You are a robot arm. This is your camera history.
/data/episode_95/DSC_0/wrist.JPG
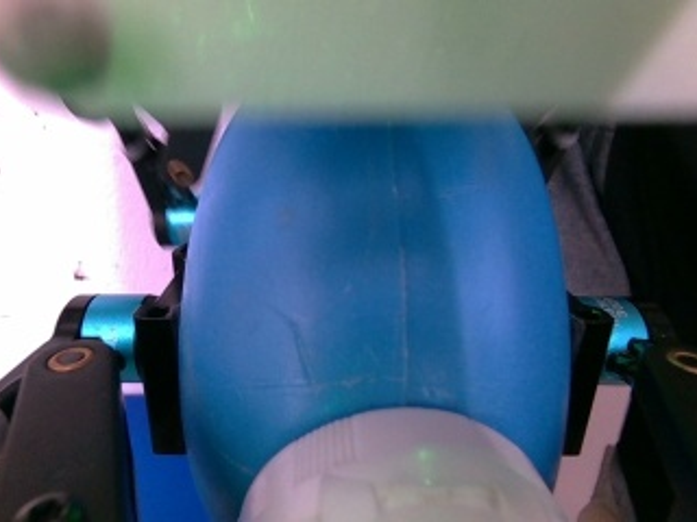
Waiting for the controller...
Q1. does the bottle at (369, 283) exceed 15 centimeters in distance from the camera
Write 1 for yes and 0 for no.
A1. 0

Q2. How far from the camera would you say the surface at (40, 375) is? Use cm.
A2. I'd say 6.5 centimeters.

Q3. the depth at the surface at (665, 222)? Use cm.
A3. Close to 34.4 centimeters.

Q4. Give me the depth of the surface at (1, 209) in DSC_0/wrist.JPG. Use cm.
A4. It's roughly 26.3 centimeters from the lens.

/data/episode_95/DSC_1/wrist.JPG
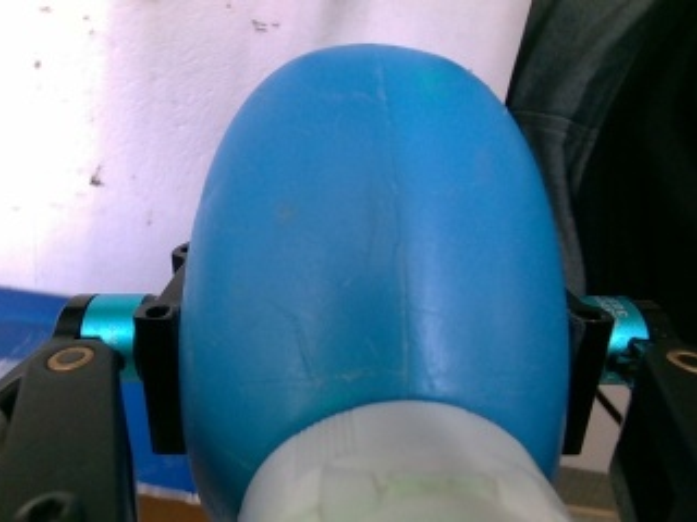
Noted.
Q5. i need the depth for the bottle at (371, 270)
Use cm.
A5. That's 6.7 centimeters.

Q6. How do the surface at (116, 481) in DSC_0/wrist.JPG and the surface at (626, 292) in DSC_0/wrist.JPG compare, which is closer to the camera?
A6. That would be the surface at (116, 481) in DSC_0/wrist.JPG.

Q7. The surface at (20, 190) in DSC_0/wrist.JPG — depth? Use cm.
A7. Depth: 26.1 centimeters.

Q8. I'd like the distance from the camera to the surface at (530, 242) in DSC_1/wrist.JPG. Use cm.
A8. The depth is 7.5 centimeters.

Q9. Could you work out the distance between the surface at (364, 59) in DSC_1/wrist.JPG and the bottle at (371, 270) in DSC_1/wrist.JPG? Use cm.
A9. approx 4.0 centimeters

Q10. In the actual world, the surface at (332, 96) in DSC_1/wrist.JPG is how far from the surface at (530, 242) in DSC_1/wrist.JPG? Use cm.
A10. It comes to 3.9 centimeters.

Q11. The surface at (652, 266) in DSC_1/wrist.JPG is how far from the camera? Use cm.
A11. Looks like 37.9 centimeters.

